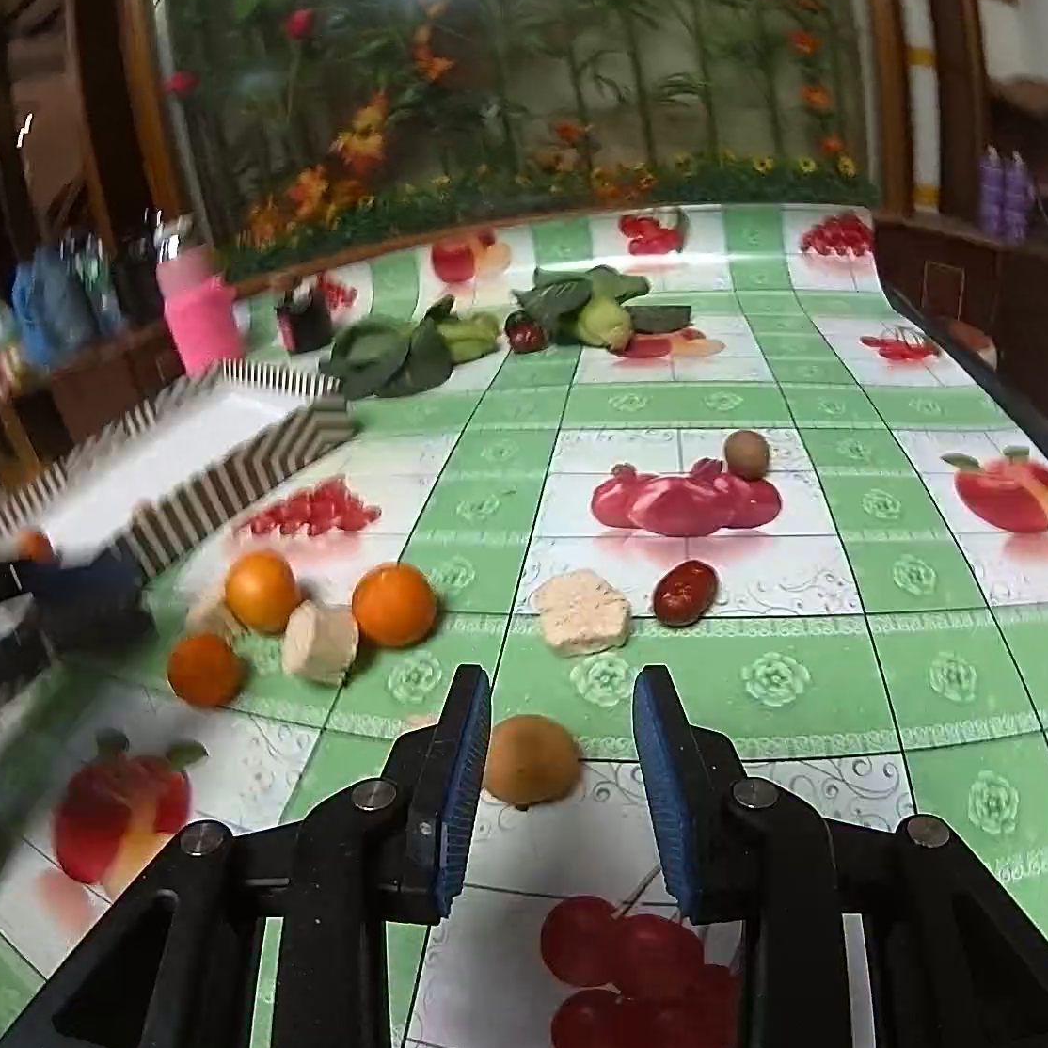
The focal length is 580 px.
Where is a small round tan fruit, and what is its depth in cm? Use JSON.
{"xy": [534, 758], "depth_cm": 15.0}
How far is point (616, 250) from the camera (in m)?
0.53
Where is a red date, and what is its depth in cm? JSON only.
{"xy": [686, 593], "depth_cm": 20.1}
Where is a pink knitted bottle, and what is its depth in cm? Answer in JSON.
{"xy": [199, 317], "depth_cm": 52.5}
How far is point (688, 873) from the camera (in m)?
0.07
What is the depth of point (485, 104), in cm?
104.3
